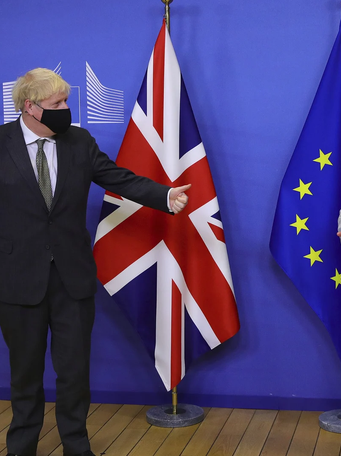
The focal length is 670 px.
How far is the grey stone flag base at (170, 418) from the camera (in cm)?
315.6
